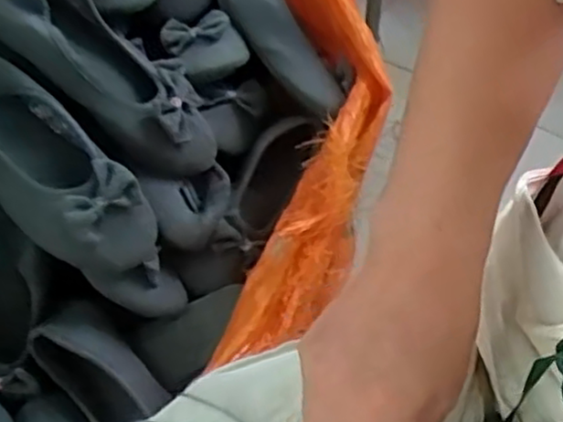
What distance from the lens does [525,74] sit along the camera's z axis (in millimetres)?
331

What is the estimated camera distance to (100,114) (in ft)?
2.118

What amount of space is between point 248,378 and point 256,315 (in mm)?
190

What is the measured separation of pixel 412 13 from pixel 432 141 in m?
1.051

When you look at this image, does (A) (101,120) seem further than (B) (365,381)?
Yes

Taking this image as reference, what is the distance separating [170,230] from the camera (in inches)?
26.59

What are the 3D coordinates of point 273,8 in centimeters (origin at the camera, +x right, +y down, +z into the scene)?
(-0.6, -21.9, 78.8)

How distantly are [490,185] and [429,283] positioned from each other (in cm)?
5.8

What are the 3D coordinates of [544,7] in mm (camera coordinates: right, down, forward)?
(127, -98, 332)

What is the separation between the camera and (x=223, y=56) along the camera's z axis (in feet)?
2.500

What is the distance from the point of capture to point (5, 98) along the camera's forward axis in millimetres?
635

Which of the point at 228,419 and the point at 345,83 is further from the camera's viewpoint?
the point at 345,83

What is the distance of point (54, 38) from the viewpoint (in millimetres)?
623

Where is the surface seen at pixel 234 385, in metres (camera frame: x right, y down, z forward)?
(-0.027, 0.101, 0.395)

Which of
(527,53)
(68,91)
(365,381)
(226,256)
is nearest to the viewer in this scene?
(365,381)

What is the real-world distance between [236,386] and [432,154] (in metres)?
0.175

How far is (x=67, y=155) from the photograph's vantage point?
0.656 m

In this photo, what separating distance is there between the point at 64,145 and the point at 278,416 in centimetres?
39.4

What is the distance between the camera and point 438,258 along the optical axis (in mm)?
306

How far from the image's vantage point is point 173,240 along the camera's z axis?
26.85 inches

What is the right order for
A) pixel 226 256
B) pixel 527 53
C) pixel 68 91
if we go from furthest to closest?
1. pixel 226 256
2. pixel 68 91
3. pixel 527 53

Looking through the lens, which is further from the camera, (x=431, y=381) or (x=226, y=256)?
(x=226, y=256)

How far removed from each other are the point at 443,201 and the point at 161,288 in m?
0.414
